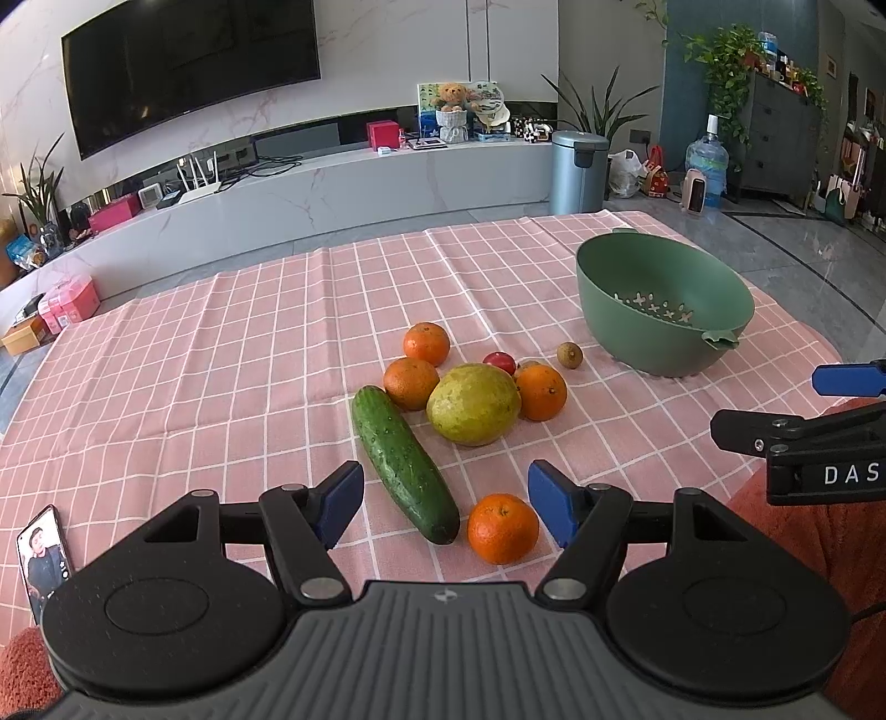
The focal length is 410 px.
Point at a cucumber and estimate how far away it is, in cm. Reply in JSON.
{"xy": [403, 462], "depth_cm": 26.6}
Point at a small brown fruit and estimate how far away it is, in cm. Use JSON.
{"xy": [570, 353], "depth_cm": 36.2}
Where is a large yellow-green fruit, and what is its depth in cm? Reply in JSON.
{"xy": [474, 404], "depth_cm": 27.8}
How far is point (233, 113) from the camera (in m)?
1.371
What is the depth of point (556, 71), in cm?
161.1
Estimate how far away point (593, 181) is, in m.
1.463
